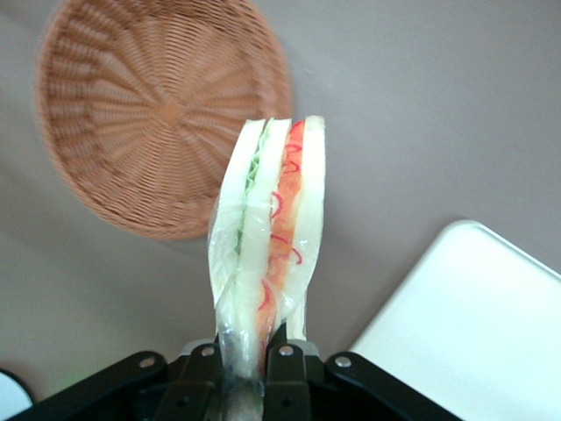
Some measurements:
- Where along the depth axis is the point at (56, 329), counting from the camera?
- 51cm
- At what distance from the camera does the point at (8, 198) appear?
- 48cm
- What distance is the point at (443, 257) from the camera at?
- 43cm
